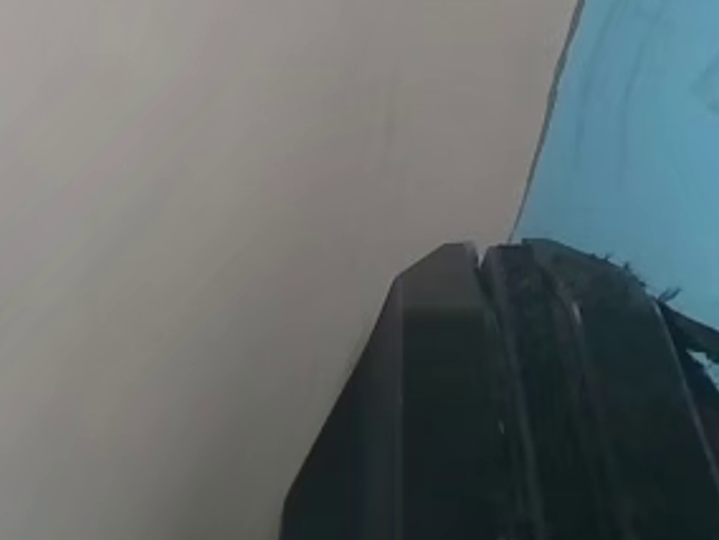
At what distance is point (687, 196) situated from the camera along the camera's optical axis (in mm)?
91

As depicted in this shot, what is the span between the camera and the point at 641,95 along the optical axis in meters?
0.098

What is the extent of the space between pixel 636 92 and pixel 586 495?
0.170ft

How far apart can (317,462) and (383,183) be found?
0.045 meters

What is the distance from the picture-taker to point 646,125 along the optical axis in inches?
3.80

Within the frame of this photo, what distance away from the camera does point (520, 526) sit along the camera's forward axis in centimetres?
5.9

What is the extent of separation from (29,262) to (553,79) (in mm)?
63

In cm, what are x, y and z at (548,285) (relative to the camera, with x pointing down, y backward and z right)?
(0.1, -7.5, 1.4)

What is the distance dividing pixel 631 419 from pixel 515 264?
0.018m

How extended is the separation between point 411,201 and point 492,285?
33mm

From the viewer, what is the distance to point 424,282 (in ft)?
0.252

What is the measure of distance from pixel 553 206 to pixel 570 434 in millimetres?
39

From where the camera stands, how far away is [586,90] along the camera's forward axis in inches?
4.04

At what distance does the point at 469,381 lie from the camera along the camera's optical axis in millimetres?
67

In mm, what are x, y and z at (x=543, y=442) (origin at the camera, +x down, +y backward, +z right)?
(11, -63, 12)

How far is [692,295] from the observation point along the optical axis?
89 mm

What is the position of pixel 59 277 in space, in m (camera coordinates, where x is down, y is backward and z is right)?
(0.001, -0.115, -0.034)

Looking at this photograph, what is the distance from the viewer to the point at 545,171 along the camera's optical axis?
0.334ft
